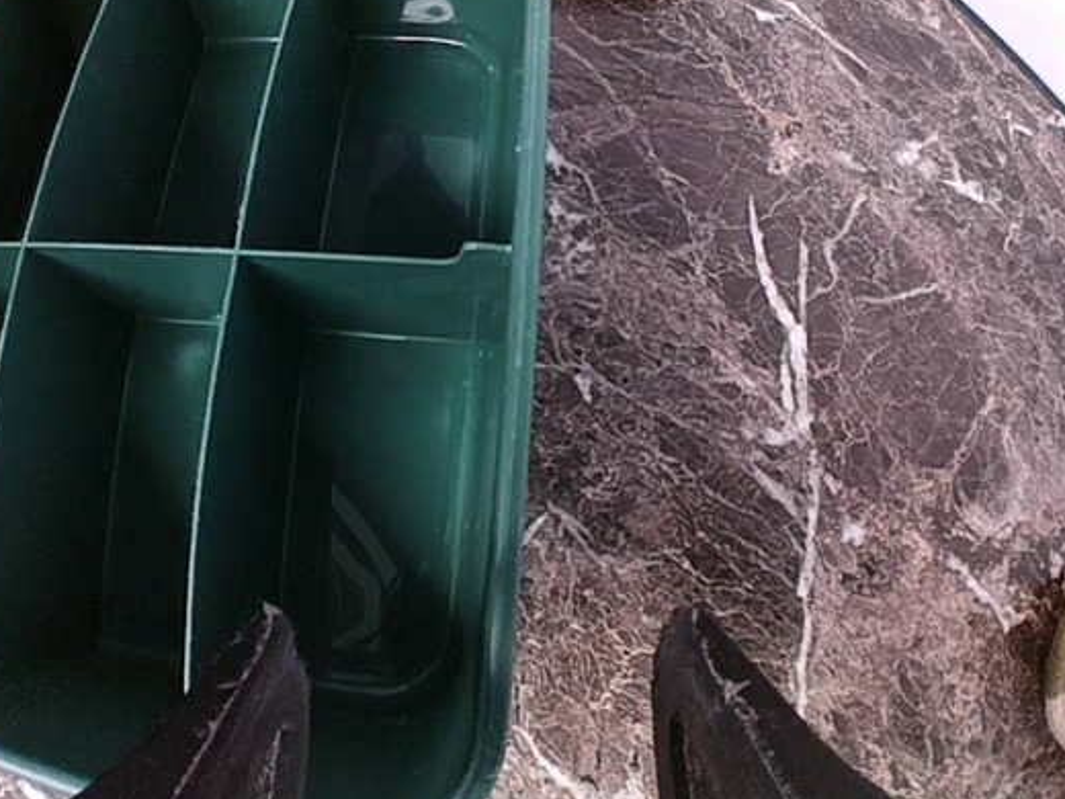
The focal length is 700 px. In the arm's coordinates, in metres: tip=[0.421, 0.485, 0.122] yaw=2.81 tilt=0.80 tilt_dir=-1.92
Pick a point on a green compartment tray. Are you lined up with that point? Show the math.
Green compartment tray: at (216, 156)
Where the gripper would land if lowered vertically: (478, 673)
Offset right in the picture ~ -0.087 m
Offset up in the picture ~ 0.150 m
Picture right, in the arm's axes = (cos(yaw), sin(yaw)) = (cos(2.81), sin(2.81)) = (-0.946, 0.326)
Picture up, in the arm's axes = (-sin(yaw), cos(yaw)) = (-0.326, -0.946)
Move = offset right * picture right + offset up * picture up = -0.087 * (-0.946, 0.326) + 0.150 * (-0.326, -0.946) = (0.033, -0.170) m
Target = tip + move = (0.421, 0.485) + (0.033, -0.170) = (0.454, 0.315) m
Length of the move = sqrt(0.033**2 + (-0.170)**2) = 0.173 m
Lined up (within 0.02 m)? 0.173 >= 0.02, so no
